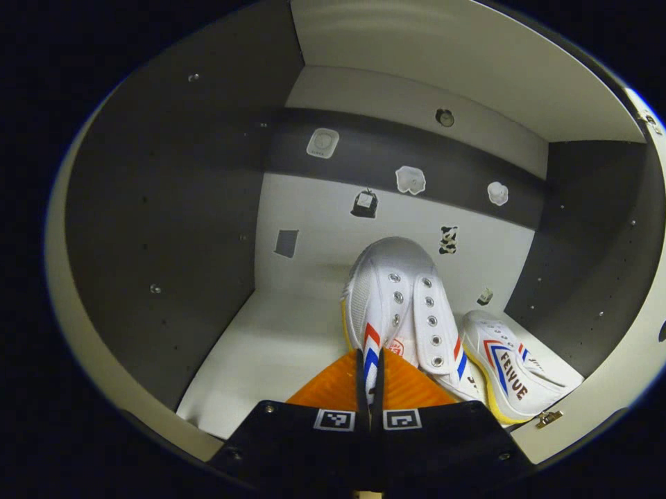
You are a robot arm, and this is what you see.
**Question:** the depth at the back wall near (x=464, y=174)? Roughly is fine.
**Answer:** 275 mm

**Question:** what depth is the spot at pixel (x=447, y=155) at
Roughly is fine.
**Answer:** 268 mm

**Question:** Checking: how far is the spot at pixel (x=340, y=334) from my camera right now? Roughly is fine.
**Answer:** 273 mm

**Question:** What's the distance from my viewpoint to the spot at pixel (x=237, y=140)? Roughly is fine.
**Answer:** 171 mm

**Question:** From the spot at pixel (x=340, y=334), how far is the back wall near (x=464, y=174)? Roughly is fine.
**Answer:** 320 mm

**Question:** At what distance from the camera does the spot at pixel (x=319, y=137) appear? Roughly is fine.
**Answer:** 273 mm

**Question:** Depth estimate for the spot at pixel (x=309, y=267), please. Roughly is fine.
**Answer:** 340 mm

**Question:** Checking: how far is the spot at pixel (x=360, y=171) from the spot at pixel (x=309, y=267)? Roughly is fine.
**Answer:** 178 mm

